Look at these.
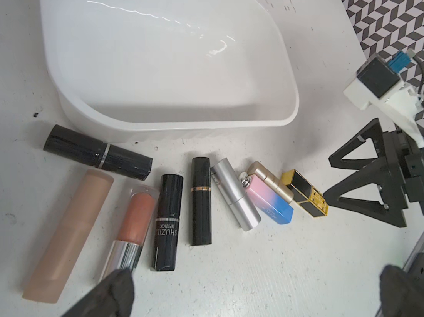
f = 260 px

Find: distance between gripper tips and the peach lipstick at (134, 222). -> ~5.9 inches.
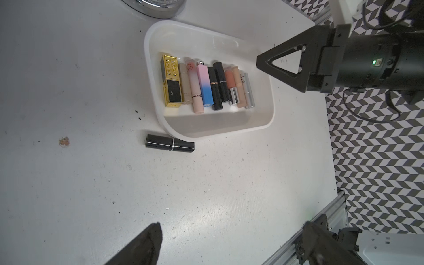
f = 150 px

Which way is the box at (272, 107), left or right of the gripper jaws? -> Right.
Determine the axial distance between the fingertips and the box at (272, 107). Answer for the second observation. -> ~11.9 inches.
